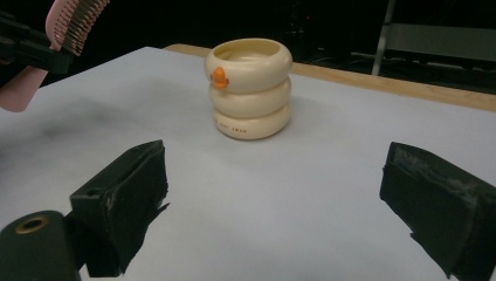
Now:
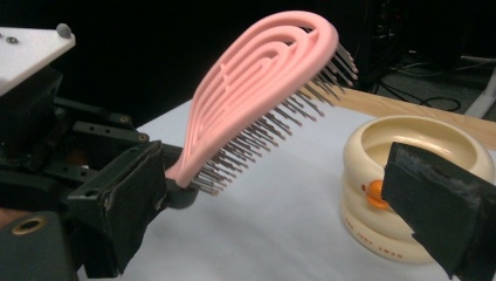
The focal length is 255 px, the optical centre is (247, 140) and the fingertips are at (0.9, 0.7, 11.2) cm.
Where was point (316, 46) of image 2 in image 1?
out of view
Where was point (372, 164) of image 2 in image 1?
[218, 60]
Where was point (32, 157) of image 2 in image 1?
out of view
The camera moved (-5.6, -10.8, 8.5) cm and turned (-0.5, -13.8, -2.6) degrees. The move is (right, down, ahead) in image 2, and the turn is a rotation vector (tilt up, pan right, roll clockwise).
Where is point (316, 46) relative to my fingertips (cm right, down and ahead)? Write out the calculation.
Same point in image 1: out of view, so can't triangulate
Estimated depth ~ 9.8 cm
Right of the camera = (x - centre x) * depth / focal length = (316 - 247) * 9.8 / 255 = 2.7 cm
Down from the camera = (y - centre y) * depth / focal length = (46 - 140) * 9.8 / 255 = -3.6 cm
From the fingertips = (right, down, depth) - fingertips = (2.7, -3.6, 9.8) - (0.9, 0.7, 11.2) = (1.8, -4.3, -1.4) cm
Between the fingers? no
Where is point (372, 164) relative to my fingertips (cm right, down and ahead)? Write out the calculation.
Same point in image 1: (218, 60)
Lens distortion: small
Corrected for the turn = (218, 60) rotated by (0.5, 13.8, 2.6) degrees = (283, 57)
Disparity in y = 57 - 164 = -107 px
Pixels from centre = 57 - 140 = -83 px
Depth = (focal length * move down - pixels from centre * move ahead) / disparity = (255 * (-10.8) - (-83) * 8.5) / (-107) = (-2754 - (-705.5)) / (-107) = -2048.5 / (-107) = 19.1 cm
Right of the camera = (x - centre x) * depth / focal length = (372 - 247) * 19.1 / 255 = 9.4 cm
Down from the camera = (y - centre y) * depth / focal length = (164 - 140) * 19.1 / 255 = 1.8 cm
From the fingertips = (right, down, depth) - fingertips = (9.4, 1.8, 19.1) - (0.9, 0.7, 11.2) = (8.5, 1.1, 7.9) cm
Between the fingers? no
